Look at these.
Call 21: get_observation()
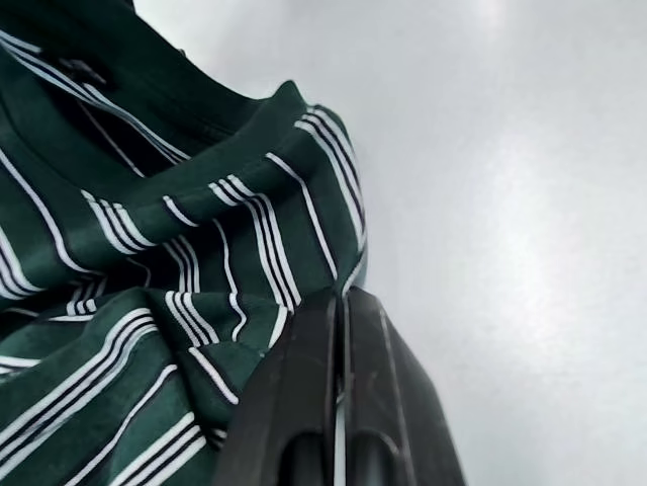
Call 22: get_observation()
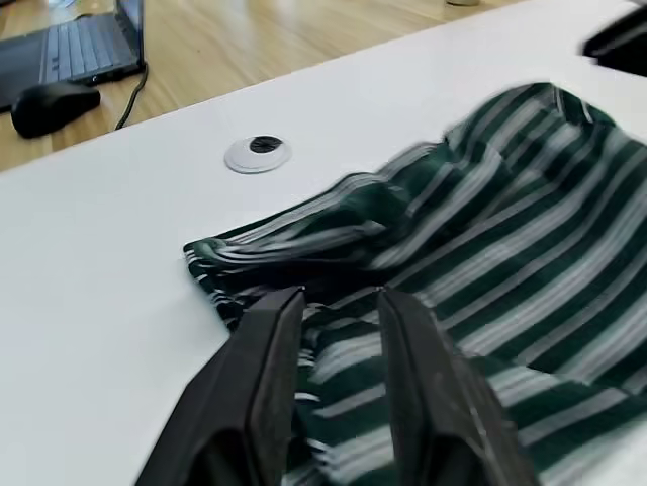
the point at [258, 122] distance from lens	33 centimetres.
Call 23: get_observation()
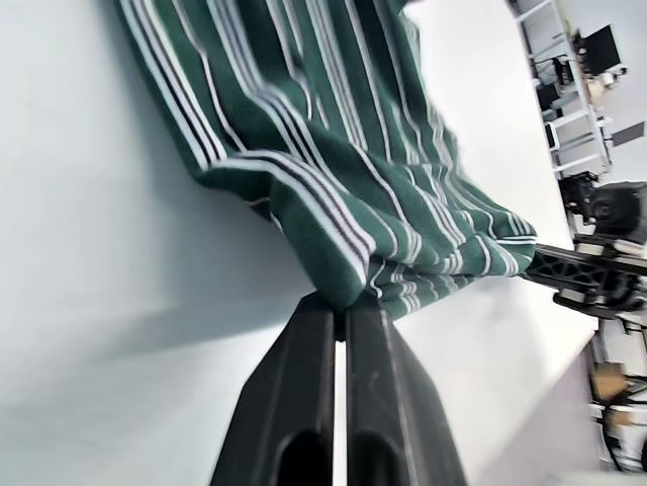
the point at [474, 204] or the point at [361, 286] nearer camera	The point at [361, 286].
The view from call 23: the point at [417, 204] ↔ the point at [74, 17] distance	16 centimetres.
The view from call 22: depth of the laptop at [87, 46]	50 centimetres.
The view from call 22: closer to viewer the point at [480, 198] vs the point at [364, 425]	The point at [364, 425].
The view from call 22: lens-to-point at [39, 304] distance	20 centimetres.
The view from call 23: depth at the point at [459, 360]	24 centimetres.
